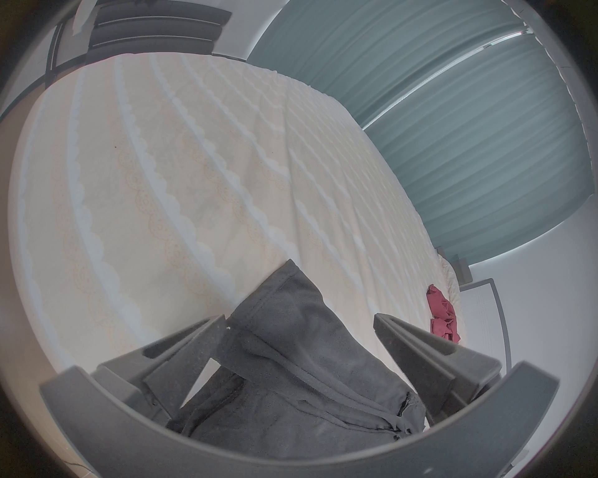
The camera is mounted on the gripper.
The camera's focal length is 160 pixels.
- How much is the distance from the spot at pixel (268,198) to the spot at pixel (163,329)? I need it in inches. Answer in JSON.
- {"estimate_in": 6.9}
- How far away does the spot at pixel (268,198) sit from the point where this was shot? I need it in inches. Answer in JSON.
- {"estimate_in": 8.0}
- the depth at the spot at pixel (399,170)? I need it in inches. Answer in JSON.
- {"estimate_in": 48.7}
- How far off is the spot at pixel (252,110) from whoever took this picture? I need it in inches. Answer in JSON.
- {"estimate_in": 10.3}
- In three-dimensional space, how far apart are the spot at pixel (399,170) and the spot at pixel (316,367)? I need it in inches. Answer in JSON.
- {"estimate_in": 62.8}
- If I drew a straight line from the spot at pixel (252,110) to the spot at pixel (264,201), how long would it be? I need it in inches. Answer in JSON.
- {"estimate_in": 8.8}
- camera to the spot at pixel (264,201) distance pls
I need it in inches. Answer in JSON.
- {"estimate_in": 7.7}
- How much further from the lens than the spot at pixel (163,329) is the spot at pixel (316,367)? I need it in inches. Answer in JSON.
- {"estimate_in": 2.4}
